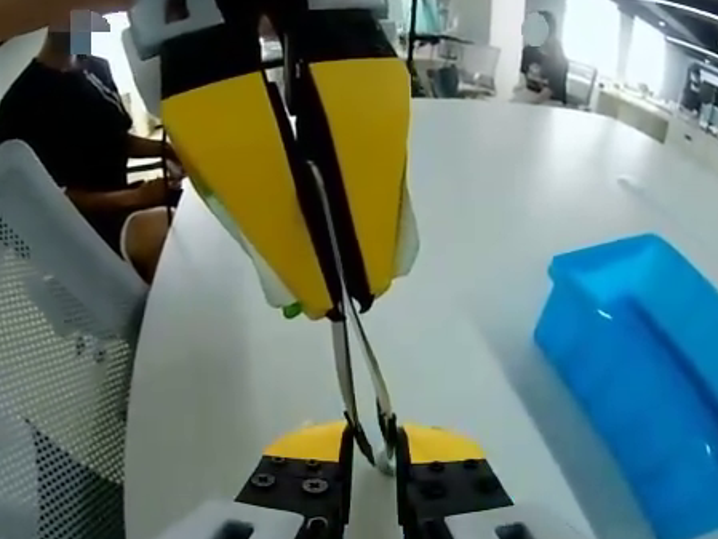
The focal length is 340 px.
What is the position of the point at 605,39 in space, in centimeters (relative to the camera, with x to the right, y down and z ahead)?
(316.9, -306.6, 276.8)

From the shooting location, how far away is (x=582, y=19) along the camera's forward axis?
2679 millimetres

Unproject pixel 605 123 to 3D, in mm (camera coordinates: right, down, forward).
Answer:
(696, -422, 714)

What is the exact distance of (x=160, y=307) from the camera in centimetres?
20.2

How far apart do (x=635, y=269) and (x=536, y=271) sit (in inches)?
3.02

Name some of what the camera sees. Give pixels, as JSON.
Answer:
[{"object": "thin metal tweezers", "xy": [355, 378]}, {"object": "seated person", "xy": [63, 122]}]

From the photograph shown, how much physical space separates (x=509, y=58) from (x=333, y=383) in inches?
164.64

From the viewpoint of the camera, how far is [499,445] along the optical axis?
12.9 centimetres

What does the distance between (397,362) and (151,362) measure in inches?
5.61

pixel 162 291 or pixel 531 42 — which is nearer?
pixel 162 291

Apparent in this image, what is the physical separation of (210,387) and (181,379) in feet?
0.064

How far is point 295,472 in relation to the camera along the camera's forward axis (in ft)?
0.243

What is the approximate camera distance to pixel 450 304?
20.1cm

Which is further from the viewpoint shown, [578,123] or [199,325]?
[578,123]

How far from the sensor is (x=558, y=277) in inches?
5.59

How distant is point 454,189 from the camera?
0.321 meters

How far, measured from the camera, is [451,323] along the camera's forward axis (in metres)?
0.188

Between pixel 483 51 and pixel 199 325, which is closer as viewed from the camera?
pixel 199 325
